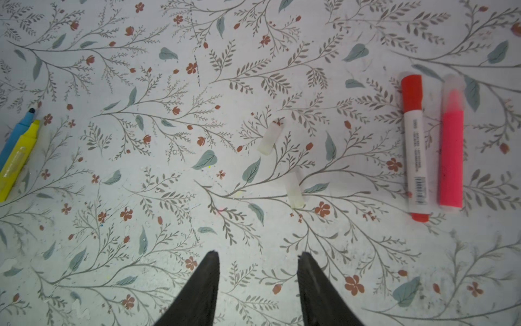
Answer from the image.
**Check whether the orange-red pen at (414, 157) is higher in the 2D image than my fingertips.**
yes

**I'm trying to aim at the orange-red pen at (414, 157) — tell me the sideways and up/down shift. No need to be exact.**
169 millimeters right / 0 millimeters up

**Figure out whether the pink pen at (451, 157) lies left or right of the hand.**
right

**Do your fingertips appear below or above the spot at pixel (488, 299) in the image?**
above

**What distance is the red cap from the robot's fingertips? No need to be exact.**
230 millimeters

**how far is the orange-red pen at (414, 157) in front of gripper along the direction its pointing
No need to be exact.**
110 millimeters

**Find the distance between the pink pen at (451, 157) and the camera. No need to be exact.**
184 millimeters

